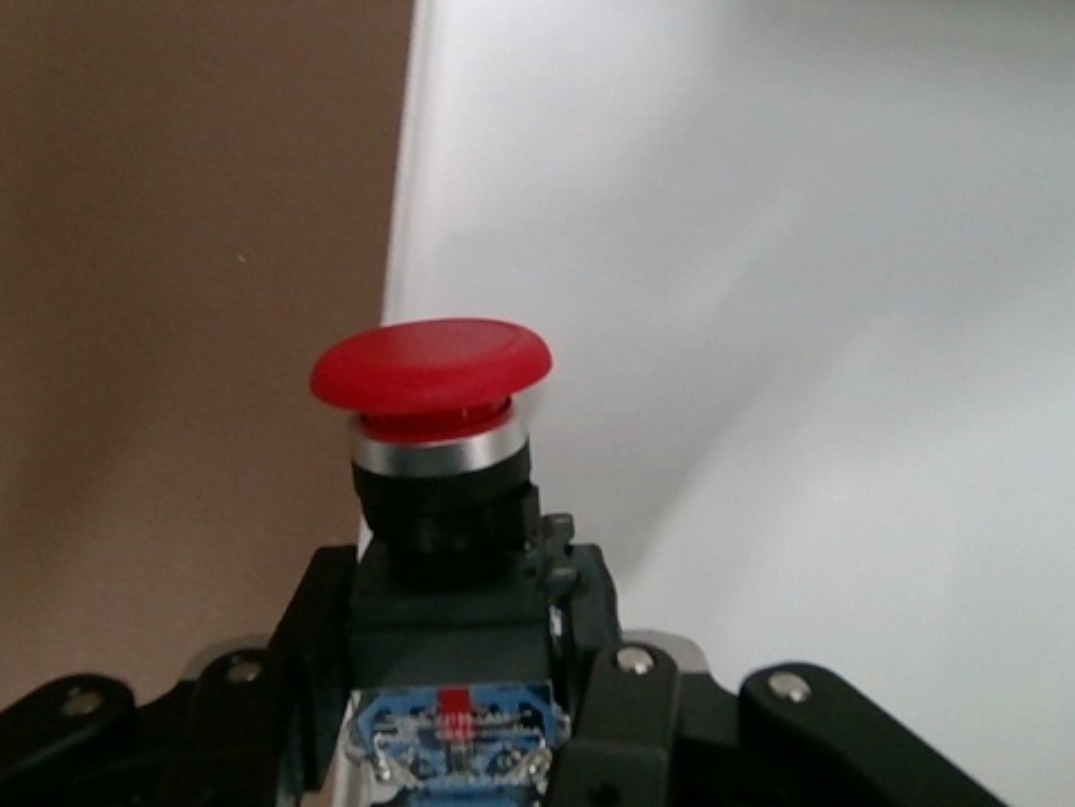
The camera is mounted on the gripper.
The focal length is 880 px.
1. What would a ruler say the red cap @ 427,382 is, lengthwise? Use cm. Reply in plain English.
The longest measurement of the red cap @ 427,382 is around 4.0 cm.
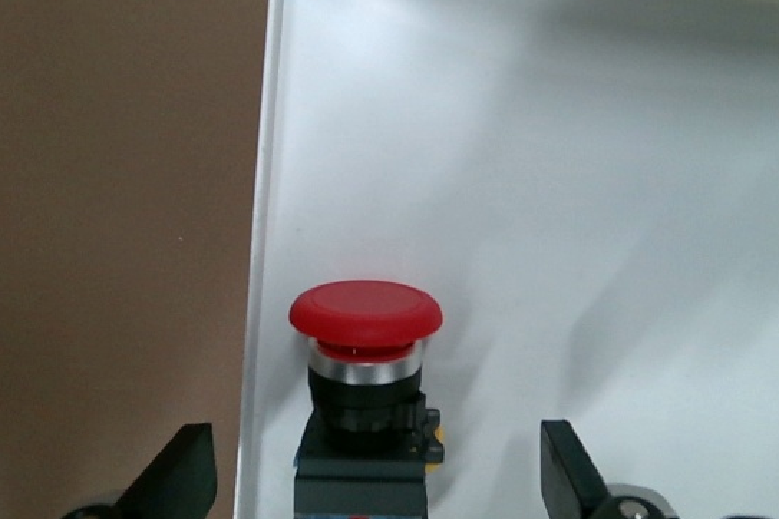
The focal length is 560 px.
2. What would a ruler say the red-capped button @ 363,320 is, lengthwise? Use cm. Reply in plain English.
The longest measurement of the red-capped button @ 363,320 is around 3.9 cm.
